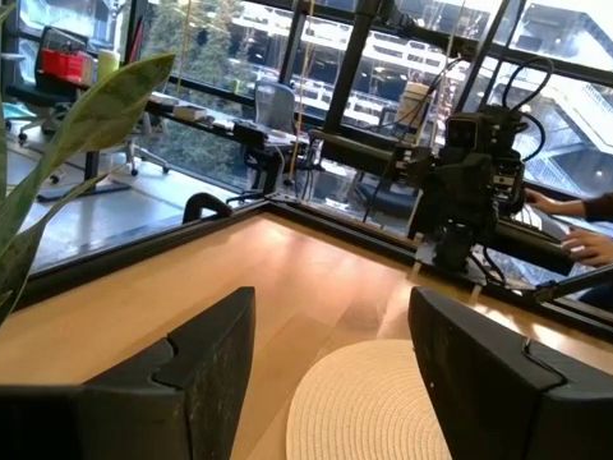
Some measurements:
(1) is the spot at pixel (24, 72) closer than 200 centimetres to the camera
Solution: No.
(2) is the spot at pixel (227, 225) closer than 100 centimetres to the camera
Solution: Yes.
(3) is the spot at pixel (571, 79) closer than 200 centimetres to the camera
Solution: No.
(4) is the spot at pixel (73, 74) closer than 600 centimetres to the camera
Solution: Yes.
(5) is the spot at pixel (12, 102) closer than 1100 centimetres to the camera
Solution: Yes.
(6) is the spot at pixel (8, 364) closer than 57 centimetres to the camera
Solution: Yes.
